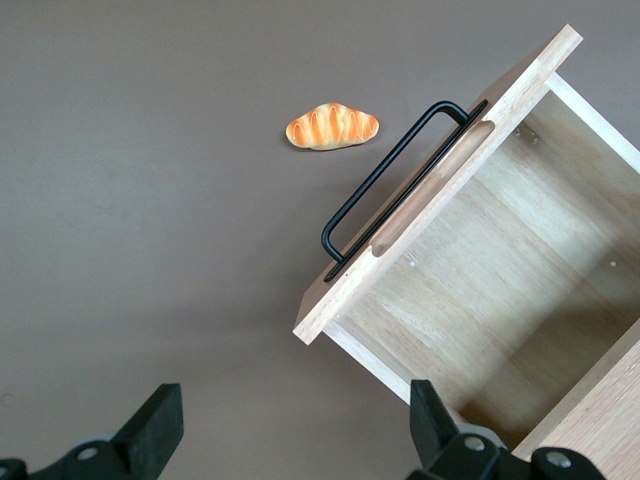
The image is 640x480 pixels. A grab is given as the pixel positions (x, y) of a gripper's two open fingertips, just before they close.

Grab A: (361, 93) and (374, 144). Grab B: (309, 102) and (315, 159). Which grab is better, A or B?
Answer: B

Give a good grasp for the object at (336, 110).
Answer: [[326, 99], [338, 155]]

